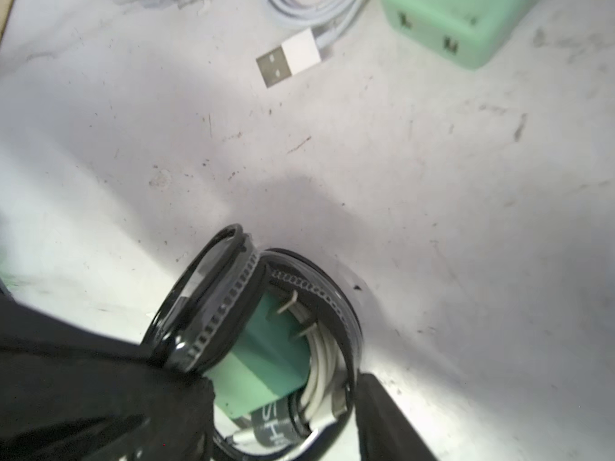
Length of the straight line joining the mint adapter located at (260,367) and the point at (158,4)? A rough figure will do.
~19 cm

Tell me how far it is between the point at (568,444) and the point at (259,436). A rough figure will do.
~11 cm

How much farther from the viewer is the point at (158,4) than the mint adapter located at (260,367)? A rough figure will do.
~5 cm

